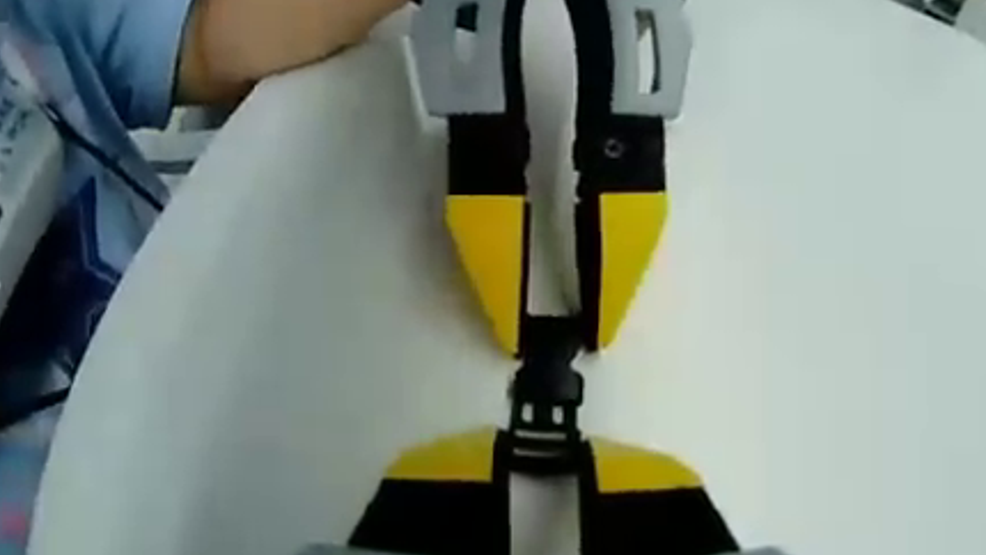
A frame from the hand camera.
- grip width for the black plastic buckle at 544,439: 20 millimetres.
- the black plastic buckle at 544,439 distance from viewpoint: 128 millimetres.
